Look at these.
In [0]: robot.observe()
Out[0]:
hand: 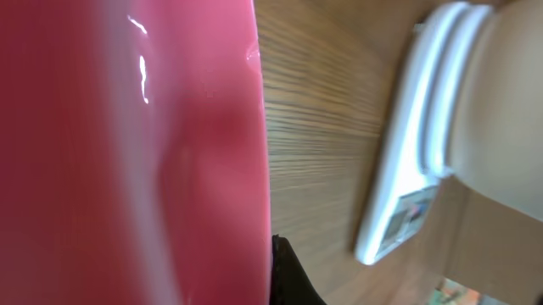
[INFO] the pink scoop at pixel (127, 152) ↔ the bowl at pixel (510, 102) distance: 20.1 centimeters
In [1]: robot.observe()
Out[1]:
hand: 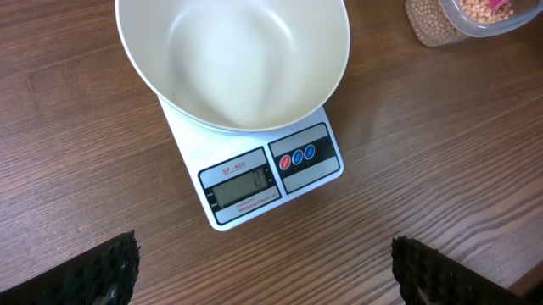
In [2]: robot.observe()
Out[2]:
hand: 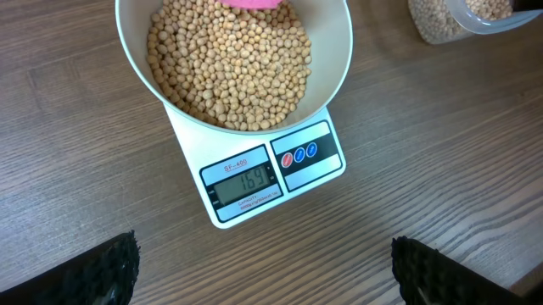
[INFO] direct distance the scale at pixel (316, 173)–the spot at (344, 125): 7.2 centimeters
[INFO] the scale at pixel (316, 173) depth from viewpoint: 28.6 centimeters
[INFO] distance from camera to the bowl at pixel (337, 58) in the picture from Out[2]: 22.2 centimeters
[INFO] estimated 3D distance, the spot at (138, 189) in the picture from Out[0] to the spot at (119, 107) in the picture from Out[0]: 2.2 centimeters
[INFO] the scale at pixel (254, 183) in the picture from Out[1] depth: 26.8 centimeters
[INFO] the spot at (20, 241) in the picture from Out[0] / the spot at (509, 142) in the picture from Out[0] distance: 22.8 centimeters
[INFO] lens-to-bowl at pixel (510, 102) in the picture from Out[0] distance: 16.0 centimeters
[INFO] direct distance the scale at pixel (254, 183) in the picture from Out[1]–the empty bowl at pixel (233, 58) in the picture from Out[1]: 12.0 centimeters
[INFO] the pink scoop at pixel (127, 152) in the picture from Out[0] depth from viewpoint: 7.2 centimeters
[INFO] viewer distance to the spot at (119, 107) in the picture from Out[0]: 6.9 centimeters
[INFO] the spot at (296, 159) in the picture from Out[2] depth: 28.0 centimeters
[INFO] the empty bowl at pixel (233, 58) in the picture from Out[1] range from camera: 25.9 centimeters
